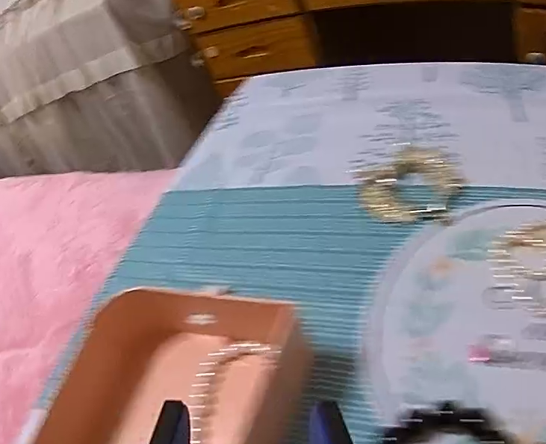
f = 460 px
For my depth test, please say which of pixel (262,94) and pixel (227,311) is the farther object.
Answer: Probably pixel (262,94).
the camera and pixel (31,226) less than 100 cm apart?
Answer: Yes
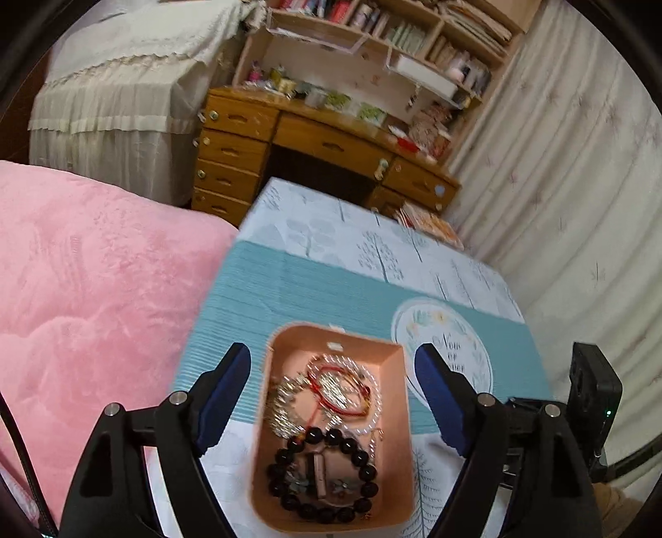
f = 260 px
For my depth test, please say which of pixel (425,337) and pixel (314,336) is the farther object.
Answer: Probably pixel (425,337).
the camera and pixel (319,219) less than 60 cm apart?
Answer: Yes
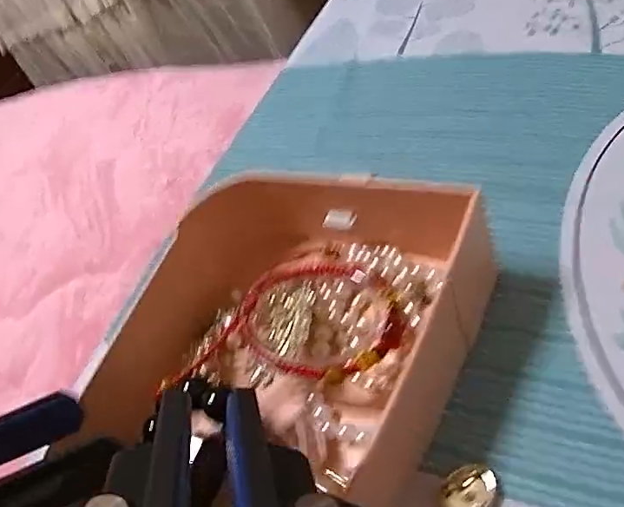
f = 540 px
For my depth test, please say which of pixel (592,149) and pixel (416,30) is the farther object.
Answer: Probably pixel (416,30).
the camera and pixel (360,70) less than 50 cm apart?
Answer: Yes
